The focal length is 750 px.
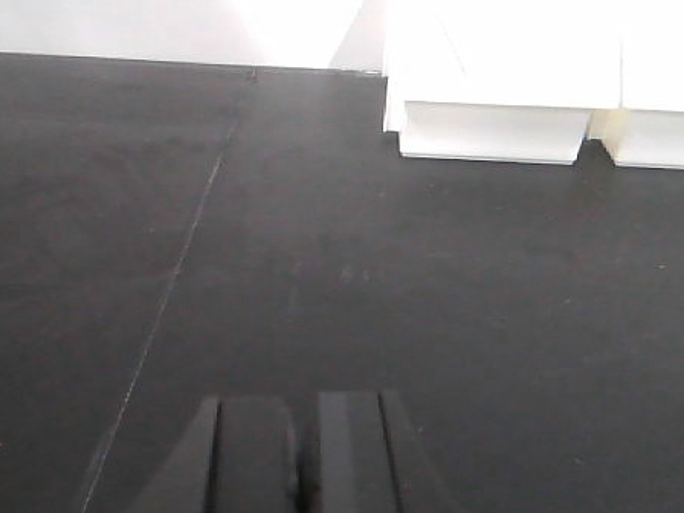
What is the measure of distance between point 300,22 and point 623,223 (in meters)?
0.38

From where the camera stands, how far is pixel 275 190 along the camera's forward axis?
523 mm

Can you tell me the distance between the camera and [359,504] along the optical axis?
0.283 feet

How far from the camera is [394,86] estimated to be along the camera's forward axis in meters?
0.56

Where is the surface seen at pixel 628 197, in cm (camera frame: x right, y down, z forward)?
(19.5, -4.0, 53.4)

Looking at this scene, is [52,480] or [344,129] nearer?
[52,480]

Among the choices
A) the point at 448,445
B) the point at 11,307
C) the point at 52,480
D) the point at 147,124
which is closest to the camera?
the point at 52,480

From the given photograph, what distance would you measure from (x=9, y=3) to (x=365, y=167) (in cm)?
42.7

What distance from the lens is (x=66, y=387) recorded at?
13.51 inches

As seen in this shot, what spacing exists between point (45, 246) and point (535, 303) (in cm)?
28.5

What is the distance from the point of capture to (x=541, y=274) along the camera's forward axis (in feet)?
1.46

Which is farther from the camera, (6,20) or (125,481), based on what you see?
(6,20)

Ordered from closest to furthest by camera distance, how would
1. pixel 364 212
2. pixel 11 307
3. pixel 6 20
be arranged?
pixel 11 307 → pixel 364 212 → pixel 6 20

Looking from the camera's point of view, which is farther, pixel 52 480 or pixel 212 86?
pixel 212 86

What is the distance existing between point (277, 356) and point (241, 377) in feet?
0.07

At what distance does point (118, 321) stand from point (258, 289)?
0.08 meters

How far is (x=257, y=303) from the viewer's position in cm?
40.7

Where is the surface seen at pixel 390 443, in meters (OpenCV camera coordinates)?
(0.006, 0.024, 0.098)

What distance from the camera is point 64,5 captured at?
735 millimetres

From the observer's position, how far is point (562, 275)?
0.45 m

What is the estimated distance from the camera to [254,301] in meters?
0.41

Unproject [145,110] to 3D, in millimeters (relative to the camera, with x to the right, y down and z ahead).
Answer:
(-167, -125, 639)

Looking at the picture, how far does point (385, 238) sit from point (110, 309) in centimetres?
17.2
